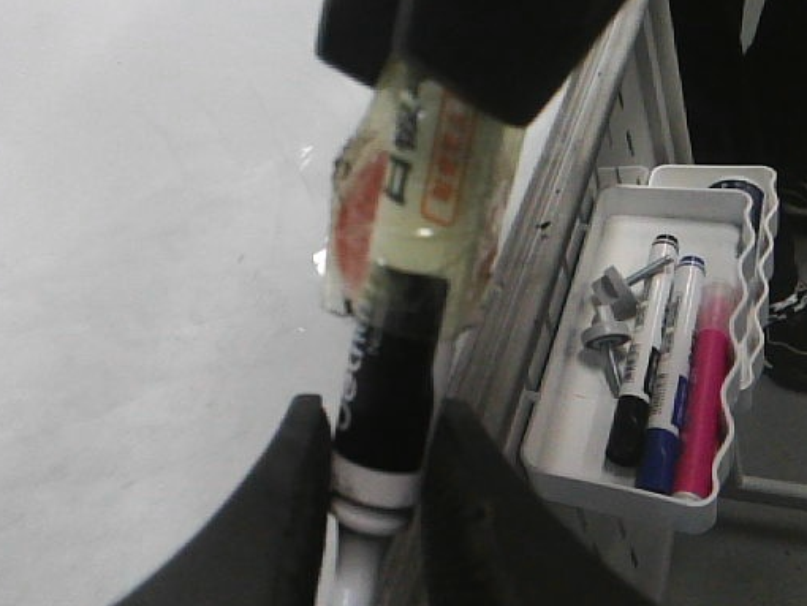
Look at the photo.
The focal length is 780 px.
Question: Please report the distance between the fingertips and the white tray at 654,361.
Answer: 12.5in

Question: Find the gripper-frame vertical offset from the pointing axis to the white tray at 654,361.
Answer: down 5.1in

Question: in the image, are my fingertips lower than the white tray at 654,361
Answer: yes

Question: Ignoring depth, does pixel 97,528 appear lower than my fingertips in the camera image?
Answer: yes

